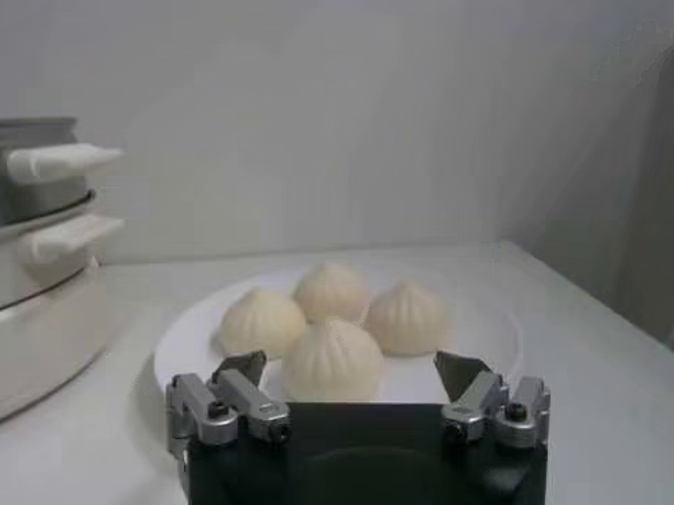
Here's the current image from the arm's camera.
Operator: Camera-to-surface at <192, 295> range in centimeters?
Robot: Somewhere near 57.2 cm.
Operator: What's the depth of the surface at <597, 271> in this frame in centimeters?
Robot: Estimated at 70.3 cm.
Operator: Estimate depth: the surface at <170, 133>. Measure in centimeters.
Robot: That's 61.5 cm.
Operator: Say how far the surface at <170, 133> is from the surface at <229, 468>. Measure in centimeters.
Robot: Just about 56.9 cm.
Operator: which is deeper the surface at <229, 468> or the surface at <634, 276>
Robot: The surface at <634, 276> is deeper.
